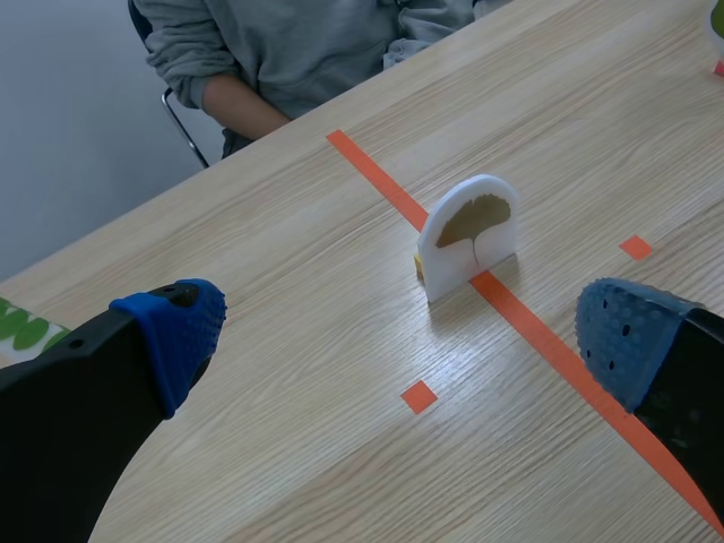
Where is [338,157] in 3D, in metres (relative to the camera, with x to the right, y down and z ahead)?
(-0.029, -0.133, 0.482)

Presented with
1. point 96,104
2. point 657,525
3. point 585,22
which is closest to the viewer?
point 657,525

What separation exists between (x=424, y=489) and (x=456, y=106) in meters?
0.384

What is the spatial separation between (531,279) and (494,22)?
14.93 inches

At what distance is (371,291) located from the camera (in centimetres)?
38.3

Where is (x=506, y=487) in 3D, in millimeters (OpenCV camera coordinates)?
(90, 132, 281)

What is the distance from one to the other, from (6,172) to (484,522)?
96.8 cm

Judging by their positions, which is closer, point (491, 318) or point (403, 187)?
point (491, 318)

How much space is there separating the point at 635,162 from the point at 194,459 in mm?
447

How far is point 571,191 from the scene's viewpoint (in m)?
0.391

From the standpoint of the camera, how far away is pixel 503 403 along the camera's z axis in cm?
30.9

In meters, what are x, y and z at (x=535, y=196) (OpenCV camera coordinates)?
(0.152, -0.075, 0.397)

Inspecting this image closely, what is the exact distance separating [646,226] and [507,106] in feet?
0.637

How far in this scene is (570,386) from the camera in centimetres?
30.5

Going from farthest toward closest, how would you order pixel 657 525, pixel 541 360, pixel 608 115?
pixel 608 115
pixel 541 360
pixel 657 525

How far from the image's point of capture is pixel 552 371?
313mm

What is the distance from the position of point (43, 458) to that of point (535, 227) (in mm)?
377

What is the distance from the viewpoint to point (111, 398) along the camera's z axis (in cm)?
7.4

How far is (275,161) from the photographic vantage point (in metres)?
0.504

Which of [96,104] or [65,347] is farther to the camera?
[96,104]

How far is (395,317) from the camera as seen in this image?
1.195 feet

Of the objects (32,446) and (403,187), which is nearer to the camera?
(32,446)

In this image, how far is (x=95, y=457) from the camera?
72 millimetres
